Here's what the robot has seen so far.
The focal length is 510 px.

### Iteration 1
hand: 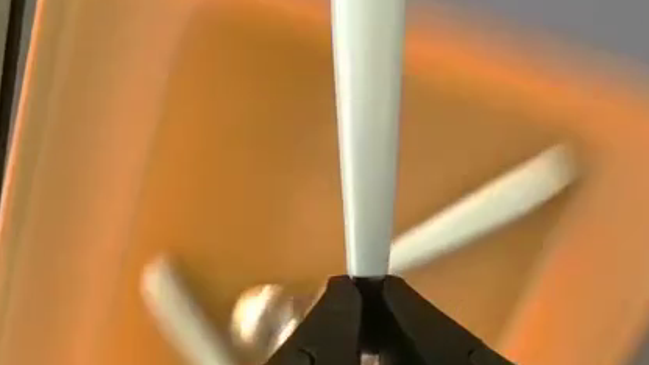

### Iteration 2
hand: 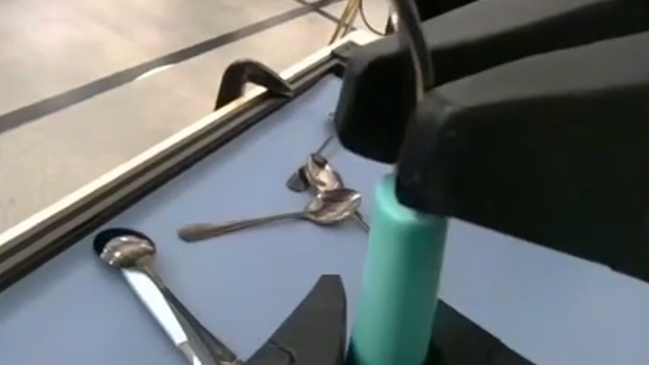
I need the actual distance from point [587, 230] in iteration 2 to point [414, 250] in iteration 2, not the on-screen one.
About 2.1 centimeters.
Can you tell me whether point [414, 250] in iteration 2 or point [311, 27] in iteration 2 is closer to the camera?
It's point [414, 250] in iteration 2.
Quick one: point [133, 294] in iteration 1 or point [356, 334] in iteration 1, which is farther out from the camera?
I think point [133, 294] in iteration 1.
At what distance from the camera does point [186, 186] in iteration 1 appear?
It's 21.2 centimeters away.
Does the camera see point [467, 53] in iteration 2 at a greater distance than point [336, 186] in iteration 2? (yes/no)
No
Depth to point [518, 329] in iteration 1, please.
19.5 centimeters, roughly.
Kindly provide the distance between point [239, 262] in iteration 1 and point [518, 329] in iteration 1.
11.6 centimeters or so.
